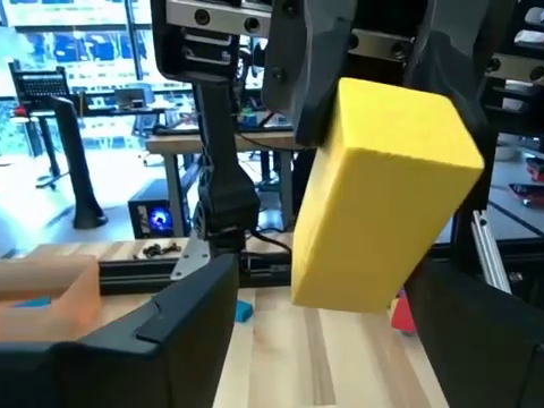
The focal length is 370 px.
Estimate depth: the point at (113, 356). 5 centimeters.
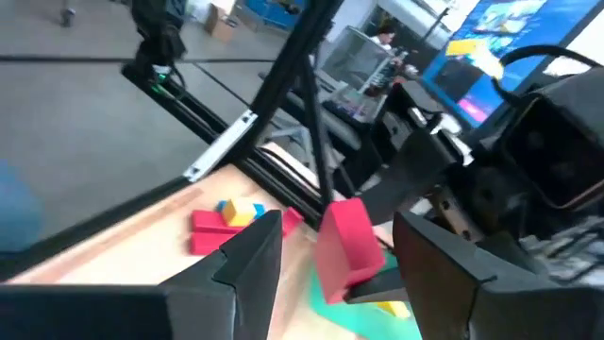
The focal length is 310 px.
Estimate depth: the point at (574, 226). 14 centimeters.
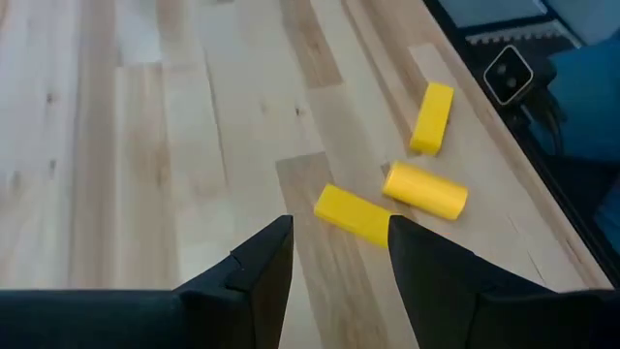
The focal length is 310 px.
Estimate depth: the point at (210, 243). 24 centimeters.
